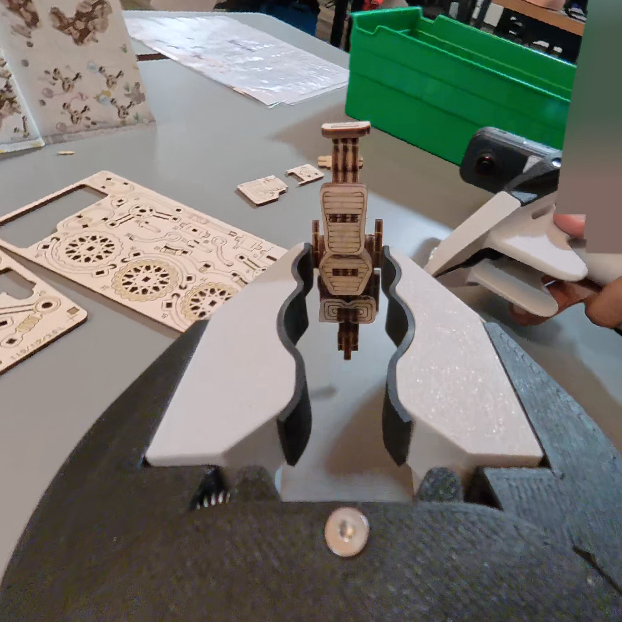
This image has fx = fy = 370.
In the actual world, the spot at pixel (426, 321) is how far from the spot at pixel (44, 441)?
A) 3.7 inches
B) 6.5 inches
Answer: B)
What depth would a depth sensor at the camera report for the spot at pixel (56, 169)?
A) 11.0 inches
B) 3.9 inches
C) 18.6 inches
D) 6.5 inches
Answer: A)
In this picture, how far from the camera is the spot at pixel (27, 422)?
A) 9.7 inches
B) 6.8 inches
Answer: B)
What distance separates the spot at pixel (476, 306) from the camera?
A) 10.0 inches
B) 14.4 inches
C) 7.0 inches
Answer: A)
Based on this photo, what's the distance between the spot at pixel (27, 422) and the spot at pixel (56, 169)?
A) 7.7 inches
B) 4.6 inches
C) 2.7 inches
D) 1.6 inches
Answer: A)
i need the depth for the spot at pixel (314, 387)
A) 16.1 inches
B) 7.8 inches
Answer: B)
